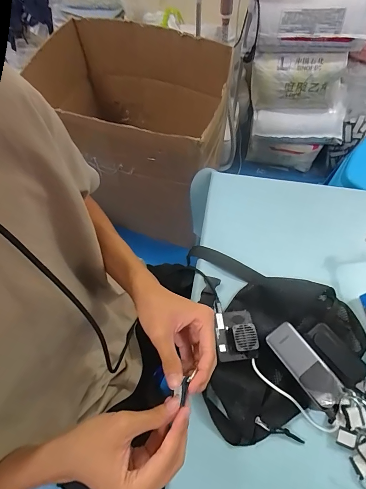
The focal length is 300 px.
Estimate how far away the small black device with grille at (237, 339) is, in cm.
49.1
